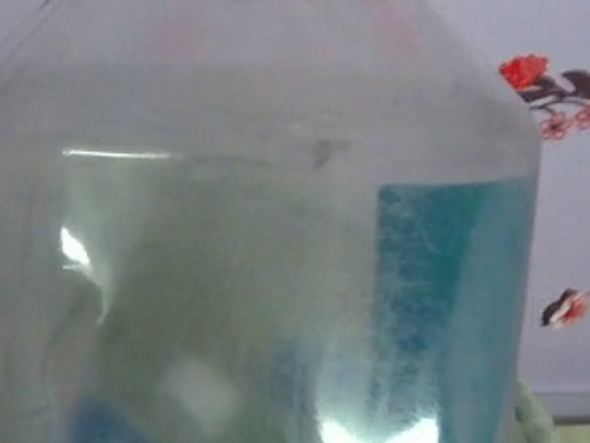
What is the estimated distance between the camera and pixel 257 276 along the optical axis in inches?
2.42

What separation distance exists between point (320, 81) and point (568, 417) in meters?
0.681

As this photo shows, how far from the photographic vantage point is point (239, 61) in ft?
0.207

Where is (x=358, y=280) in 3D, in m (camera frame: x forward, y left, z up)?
(0.064, -0.005, -0.005)

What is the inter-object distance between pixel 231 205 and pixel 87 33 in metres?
0.019

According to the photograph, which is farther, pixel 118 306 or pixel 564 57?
pixel 564 57

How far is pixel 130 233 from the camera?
58 millimetres

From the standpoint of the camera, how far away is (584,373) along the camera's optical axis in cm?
70.2

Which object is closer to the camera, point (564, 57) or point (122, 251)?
point (122, 251)

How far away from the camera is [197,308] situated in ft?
0.198

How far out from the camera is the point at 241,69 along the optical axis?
0.063m

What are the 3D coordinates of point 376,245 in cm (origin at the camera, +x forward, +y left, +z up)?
(6.4, -0.6, -0.2)

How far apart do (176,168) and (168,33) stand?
13 mm

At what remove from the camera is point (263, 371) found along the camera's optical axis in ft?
0.200

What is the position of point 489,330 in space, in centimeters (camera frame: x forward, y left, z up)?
(7.0, -1.6, -0.9)

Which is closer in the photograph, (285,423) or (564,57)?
(285,423)

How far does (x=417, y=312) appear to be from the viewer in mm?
65

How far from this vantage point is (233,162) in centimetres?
6.0

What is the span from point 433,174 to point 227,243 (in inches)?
0.73

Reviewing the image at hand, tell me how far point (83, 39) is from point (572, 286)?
58.7 centimetres
